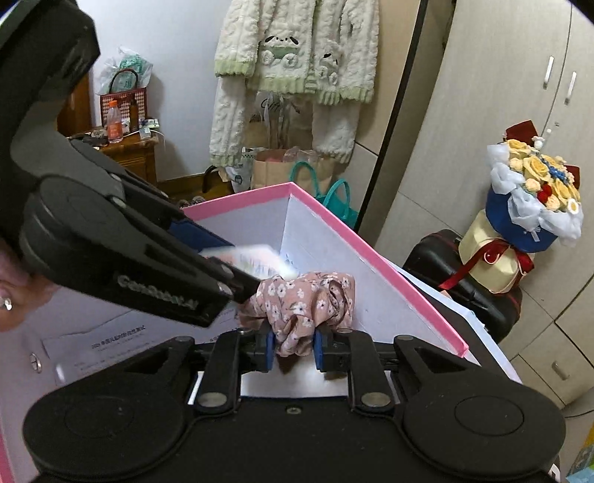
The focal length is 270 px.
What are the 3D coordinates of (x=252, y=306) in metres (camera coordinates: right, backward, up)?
(-0.019, -0.131, -0.023)

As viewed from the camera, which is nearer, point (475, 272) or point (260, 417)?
point (260, 417)

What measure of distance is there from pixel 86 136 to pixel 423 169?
1282mm

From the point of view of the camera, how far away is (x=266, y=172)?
3.314 feet

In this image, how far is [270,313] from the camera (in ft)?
0.398

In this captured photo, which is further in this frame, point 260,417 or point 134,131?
point 134,131

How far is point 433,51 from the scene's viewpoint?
2.350 feet

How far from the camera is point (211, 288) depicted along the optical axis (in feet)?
0.343

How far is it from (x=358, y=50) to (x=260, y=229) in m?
0.850

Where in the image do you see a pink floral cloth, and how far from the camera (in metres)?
(301, 301), 0.117 metres

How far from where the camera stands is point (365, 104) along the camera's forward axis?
3.127 ft

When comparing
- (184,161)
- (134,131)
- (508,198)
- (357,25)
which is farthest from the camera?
(184,161)

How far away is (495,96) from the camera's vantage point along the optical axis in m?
0.497

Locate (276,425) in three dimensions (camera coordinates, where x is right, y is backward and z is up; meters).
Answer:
(-0.003, -0.050, -0.035)

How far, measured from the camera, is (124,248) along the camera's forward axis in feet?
0.244

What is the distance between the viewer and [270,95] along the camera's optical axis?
1.233 meters

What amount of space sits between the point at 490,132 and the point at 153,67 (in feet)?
4.513

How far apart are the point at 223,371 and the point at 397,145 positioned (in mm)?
1052

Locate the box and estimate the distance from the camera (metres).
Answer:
(334, 223), 0.221 metres
